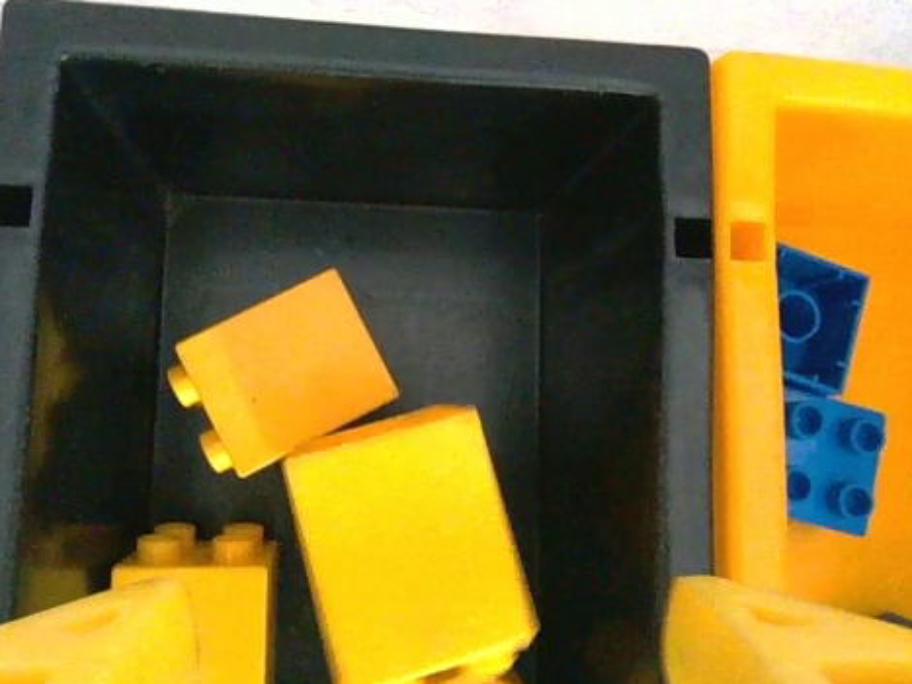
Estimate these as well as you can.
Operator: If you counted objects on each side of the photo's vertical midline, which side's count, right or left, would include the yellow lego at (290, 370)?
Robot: Left.
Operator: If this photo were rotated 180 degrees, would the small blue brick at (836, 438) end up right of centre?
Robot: No.
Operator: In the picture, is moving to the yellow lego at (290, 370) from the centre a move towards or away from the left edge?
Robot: Towards.
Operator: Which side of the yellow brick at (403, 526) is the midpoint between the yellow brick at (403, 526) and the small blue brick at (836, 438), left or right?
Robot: Right.
